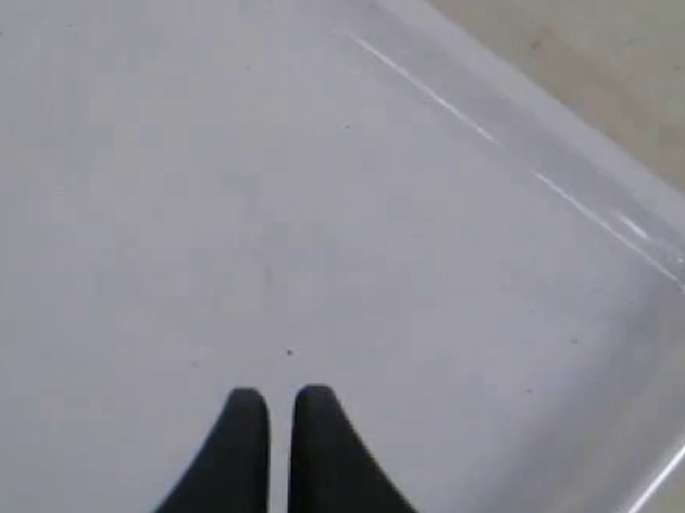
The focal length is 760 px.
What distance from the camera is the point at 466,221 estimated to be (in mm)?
199

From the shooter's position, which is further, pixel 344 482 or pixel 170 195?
pixel 170 195

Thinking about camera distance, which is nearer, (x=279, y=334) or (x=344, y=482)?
(x=344, y=482)

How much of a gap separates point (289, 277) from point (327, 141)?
0.120 ft

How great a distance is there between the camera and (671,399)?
20.6 centimetres

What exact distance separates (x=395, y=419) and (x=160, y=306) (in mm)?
69

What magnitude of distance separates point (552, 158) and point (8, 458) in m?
0.16

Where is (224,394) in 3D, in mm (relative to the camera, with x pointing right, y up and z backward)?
(-31, -37, -203)

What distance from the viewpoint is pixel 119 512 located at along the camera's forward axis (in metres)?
0.21

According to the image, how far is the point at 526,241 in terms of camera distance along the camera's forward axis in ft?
0.66

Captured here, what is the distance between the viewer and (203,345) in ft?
0.66

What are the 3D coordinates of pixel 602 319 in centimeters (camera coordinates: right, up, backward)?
(6.7, -1.6, -20.5)

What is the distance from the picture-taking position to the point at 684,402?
20.5 centimetres

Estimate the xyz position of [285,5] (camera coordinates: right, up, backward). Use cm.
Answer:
(-1.4, 6.2, -18.8)

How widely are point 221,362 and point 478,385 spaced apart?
0.07 meters

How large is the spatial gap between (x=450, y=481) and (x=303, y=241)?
0.08m

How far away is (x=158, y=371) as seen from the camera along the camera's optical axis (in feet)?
0.66

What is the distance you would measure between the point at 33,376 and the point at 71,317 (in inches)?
0.76

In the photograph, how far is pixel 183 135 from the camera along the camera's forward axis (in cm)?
19.2

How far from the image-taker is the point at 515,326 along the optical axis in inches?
8.04
